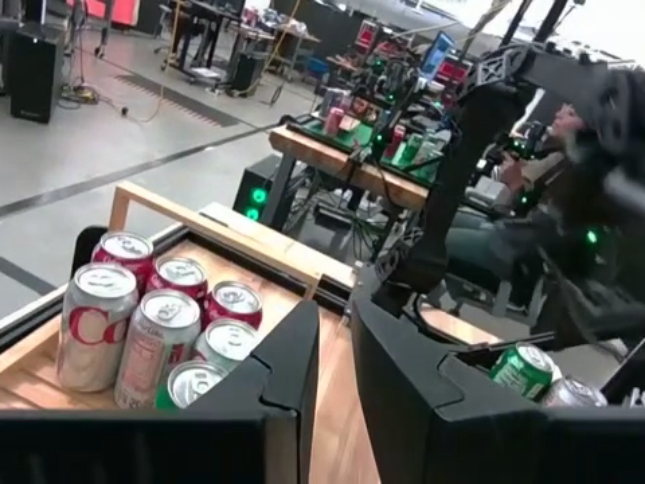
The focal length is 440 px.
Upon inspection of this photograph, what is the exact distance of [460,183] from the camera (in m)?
0.649

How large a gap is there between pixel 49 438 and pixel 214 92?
5781mm

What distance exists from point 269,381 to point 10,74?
3743mm

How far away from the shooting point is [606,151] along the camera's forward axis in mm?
399

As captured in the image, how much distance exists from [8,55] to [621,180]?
3640 millimetres

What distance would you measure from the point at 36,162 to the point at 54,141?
0.383 meters

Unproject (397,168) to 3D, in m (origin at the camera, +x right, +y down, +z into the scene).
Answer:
(0.299, -0.296, 1.785)

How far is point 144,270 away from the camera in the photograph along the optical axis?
452 millimetres

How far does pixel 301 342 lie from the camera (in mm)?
80

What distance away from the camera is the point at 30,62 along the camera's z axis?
2.868m

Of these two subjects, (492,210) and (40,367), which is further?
(492,210)

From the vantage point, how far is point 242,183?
2258 mm

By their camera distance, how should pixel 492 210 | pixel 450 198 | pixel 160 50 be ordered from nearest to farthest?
pixel 450 198
pixel 492 210
pixel 160 50

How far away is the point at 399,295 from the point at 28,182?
2395 millimetres

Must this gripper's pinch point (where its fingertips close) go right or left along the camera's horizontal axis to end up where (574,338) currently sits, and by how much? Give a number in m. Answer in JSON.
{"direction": "right", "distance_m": 0.257}

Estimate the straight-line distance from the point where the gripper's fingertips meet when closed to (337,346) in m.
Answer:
0.565

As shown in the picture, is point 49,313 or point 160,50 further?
point 160,50

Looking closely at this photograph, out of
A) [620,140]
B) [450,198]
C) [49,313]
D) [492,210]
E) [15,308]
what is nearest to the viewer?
[620,140]

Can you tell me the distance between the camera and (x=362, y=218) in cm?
279.9

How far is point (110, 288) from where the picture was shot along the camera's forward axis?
396 mm

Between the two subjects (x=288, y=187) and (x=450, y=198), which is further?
(x=288, y=187)

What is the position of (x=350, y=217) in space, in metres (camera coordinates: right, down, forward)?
(0.166, -0.154, 2.725)

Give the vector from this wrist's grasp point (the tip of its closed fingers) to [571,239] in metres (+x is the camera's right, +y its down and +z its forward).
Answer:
(0.239, -0.022, 0.327)

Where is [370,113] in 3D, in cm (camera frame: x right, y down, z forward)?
(22.1, -60.4, 206.8)

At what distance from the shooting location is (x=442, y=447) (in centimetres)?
5.6

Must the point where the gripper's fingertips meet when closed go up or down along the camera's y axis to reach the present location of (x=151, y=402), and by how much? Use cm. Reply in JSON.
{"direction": "down", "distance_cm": 13.6}

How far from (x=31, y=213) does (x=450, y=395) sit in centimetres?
249.4
